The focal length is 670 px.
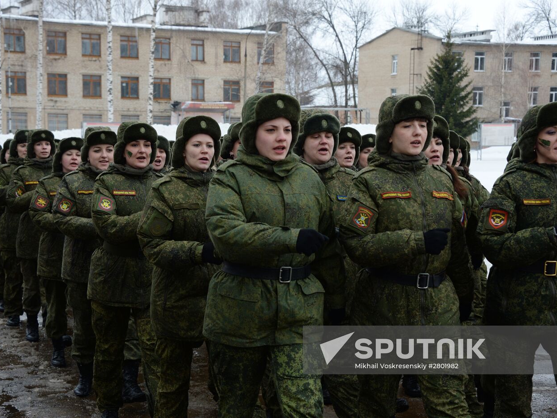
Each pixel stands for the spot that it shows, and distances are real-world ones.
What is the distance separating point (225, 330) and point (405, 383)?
2.91 metres

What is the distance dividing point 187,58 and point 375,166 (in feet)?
144

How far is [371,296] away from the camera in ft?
13.5

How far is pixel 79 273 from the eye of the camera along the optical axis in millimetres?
6068

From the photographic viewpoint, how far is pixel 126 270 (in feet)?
17.3

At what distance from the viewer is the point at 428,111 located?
4212 mm

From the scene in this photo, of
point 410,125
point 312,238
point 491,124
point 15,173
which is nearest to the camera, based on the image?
point 312,238

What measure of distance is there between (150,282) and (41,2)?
35013 mm

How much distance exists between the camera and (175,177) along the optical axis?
4713 millimetres

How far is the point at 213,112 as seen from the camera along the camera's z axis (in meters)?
41.9

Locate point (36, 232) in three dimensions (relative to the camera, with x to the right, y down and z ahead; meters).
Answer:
(-2.89, 0.29, 8.05)

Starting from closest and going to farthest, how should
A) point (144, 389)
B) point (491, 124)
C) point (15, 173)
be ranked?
point (144, 389) < point (15, 173) < point (491, 124)

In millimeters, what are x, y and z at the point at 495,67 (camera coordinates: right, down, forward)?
(17290, -11235, 53730)

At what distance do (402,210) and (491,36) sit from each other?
56.5 metres

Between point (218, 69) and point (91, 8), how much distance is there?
1620 cm

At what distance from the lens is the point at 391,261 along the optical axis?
3.84m

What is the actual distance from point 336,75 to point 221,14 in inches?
442

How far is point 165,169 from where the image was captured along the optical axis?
7.83 metres

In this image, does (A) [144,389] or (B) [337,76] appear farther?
(B) [337,76]

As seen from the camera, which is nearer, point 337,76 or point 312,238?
point 312,238

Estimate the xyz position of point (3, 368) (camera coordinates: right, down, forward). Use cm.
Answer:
(-281, 163, 689)

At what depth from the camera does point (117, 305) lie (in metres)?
5.22

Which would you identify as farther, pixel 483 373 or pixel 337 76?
pixel 337 76
